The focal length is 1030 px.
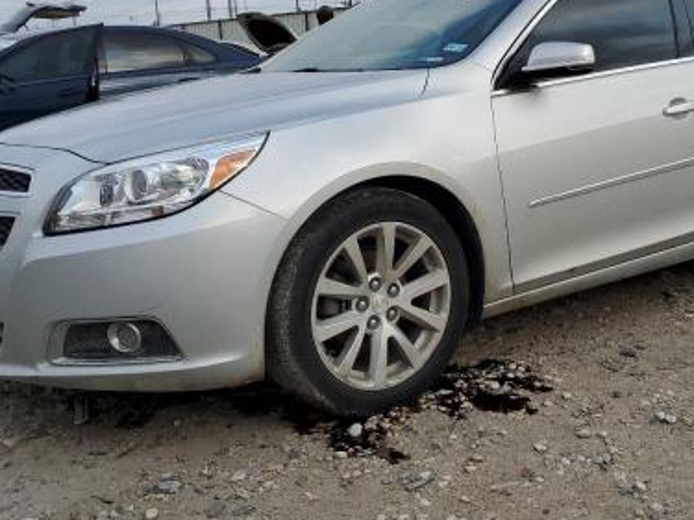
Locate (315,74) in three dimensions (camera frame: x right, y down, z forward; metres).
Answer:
(-0.12, -0.70, 3.92)

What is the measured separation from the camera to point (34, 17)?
36.0 ft

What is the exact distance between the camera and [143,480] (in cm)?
308

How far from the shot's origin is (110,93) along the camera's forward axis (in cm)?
828

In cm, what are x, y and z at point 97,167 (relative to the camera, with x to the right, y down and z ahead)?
(-73, -27, 308)

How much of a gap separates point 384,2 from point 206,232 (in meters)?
1.99

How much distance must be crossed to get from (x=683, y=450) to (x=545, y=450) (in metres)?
0.40

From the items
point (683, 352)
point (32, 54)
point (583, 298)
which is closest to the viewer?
point (683, 352)

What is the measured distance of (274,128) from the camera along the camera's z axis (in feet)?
10.3

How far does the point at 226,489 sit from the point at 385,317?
72cm

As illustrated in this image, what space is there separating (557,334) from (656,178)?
0.73 m

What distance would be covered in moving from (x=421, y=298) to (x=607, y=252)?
847mm

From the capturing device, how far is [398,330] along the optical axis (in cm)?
333

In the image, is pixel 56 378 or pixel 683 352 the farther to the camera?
pixel 683 352

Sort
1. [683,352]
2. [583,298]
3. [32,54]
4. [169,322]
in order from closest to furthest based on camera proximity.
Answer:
1. [169,322]
2. [683,352]
3. [583,298]
4. [32,54]

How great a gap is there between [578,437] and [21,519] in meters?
1.59

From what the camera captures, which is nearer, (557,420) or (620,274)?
(557,420)

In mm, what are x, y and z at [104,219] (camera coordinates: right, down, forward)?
(-686, -119, 3013)

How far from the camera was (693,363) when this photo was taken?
12.0 feet

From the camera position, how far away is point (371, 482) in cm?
294

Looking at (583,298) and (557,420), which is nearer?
(557,420)

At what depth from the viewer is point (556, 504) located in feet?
8.97

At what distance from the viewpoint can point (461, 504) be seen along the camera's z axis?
110 inches
